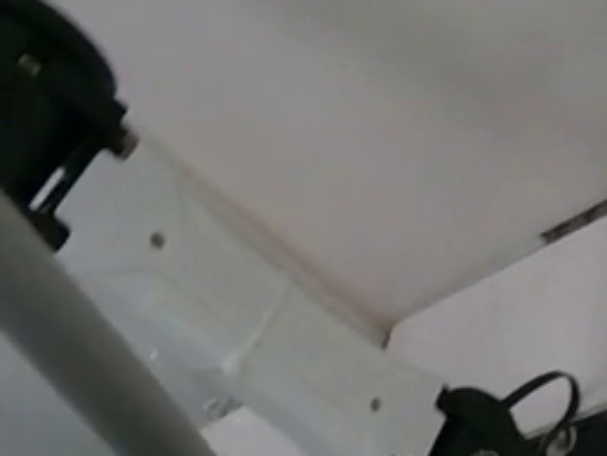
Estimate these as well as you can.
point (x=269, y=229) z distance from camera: 32.5 inches
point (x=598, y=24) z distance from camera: 24.3 inches
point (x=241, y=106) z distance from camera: 29.1 inches
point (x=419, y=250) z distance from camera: 31.4 inches
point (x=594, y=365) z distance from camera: 23.2 inches
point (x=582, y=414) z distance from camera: 22.3 inches
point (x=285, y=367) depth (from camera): 16.2 inches
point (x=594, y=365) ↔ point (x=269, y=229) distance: 13.1 inches
